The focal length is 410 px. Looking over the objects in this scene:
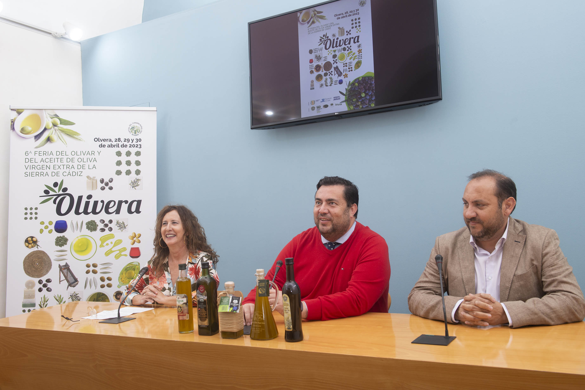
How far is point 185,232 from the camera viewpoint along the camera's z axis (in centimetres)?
268

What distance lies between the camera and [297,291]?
1384 mm

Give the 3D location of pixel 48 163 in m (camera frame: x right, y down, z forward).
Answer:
(-2.16, -0.27, 3.60)

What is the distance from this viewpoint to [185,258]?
266 centimetres

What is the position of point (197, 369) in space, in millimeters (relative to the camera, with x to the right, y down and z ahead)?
(-336, 617, 1435)

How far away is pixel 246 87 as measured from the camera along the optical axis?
3543mm

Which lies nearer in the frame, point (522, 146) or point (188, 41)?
point (522, 146)

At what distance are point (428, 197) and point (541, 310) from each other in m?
1.37

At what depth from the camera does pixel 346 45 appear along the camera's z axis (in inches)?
119

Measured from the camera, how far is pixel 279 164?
3.36 meters

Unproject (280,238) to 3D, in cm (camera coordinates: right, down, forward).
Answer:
(-10, 36, 333)

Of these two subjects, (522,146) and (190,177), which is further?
(190,177)

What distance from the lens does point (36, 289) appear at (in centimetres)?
347

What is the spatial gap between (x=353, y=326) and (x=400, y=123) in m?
1.77

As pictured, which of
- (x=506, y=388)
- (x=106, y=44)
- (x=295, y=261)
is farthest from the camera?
(x=106, y=44)

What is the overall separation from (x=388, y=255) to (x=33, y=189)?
3153 millimetres

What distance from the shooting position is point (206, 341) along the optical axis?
56.9 inches

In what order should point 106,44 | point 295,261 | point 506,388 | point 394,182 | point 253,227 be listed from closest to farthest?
point 506,388, point 295,261, point 394,182, point 253,227, point 106,44

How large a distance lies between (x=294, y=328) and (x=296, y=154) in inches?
81.7

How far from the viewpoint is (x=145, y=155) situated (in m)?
3.67

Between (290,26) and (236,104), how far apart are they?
31.4 inches

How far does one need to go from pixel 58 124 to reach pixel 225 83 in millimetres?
1536

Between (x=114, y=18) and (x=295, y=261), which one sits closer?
(x=295, y=261)
